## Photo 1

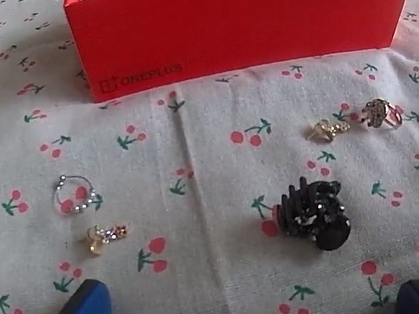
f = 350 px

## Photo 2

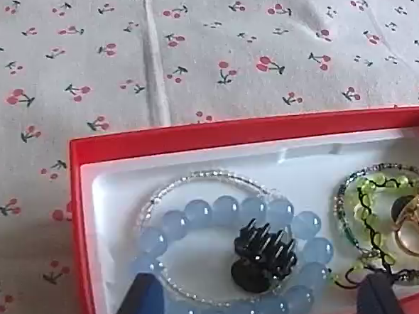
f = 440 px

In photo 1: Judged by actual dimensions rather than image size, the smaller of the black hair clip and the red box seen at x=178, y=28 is the black hair clip.
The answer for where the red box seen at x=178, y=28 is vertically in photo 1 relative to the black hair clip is up.
